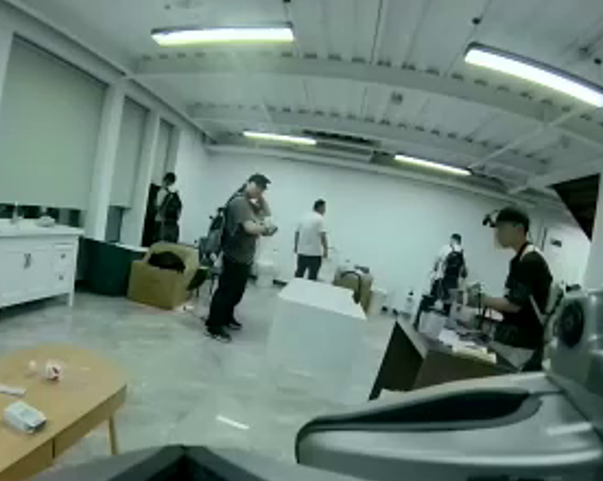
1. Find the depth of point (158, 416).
150.1 centimeters
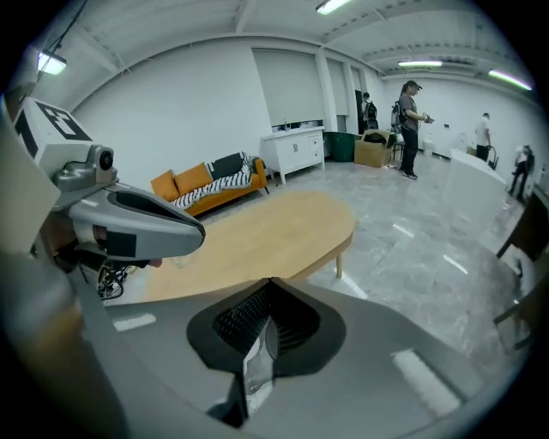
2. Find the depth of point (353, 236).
94.7 centimeters
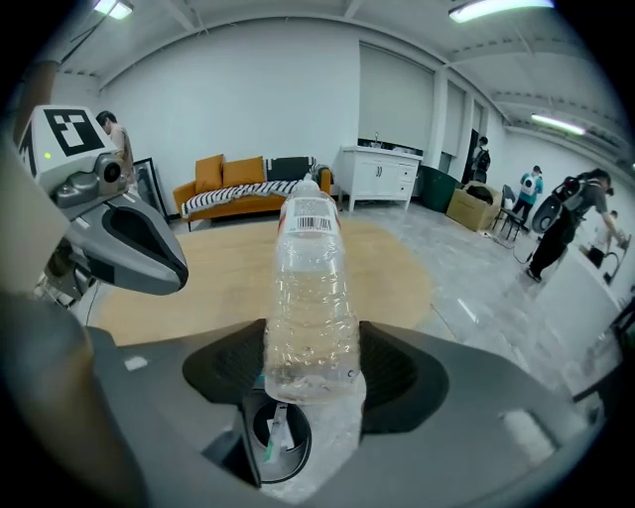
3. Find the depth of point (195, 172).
146.9 centimeters
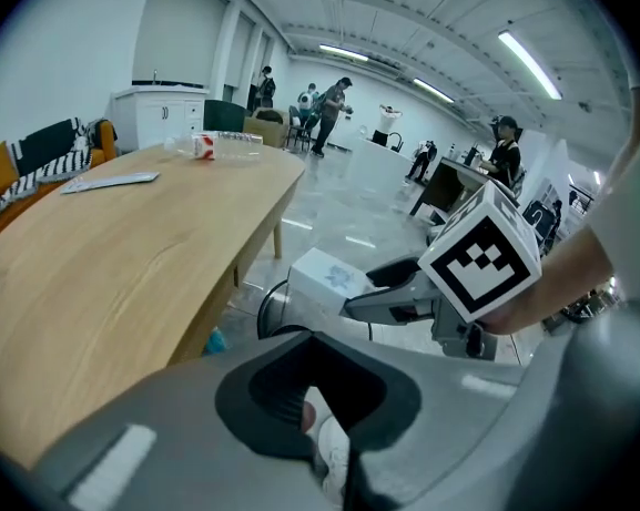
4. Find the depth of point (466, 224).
8.5 centimeters
